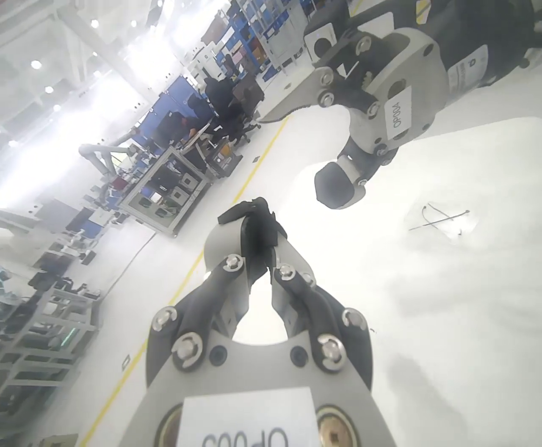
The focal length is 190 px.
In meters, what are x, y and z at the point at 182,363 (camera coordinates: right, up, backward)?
(-0.024, -0.043, -0.057)

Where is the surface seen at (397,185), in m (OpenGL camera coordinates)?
(0.354, 0.094, -0.487)

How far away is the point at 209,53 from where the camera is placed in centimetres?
394.4

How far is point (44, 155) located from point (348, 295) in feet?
24.01

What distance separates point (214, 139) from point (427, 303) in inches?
144.32

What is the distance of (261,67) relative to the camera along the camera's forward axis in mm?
5249

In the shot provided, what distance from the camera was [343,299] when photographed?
0.42 meters

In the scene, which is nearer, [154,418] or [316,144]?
[154,418]

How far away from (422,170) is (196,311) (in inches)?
23.72

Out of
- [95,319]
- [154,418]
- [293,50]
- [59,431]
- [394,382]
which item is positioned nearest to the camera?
[154,418]

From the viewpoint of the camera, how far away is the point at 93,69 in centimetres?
492.1

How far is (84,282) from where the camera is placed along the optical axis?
15.039 feet

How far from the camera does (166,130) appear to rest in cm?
311.1

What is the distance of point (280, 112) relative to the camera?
0.13 m

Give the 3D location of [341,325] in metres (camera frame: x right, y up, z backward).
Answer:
(0.030, -0.038, -0.070)

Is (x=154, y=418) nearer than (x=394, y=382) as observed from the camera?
Yes

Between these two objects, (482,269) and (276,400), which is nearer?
(276,400)

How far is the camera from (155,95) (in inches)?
202.24

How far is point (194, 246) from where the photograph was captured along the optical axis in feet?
8.38

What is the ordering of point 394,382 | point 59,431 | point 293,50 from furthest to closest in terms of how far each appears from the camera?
point 293,50 → point 59,431 → point 394,382

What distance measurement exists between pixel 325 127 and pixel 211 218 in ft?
6.11

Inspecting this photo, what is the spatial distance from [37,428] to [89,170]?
5.27 meters

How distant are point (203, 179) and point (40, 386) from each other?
11.999 ft
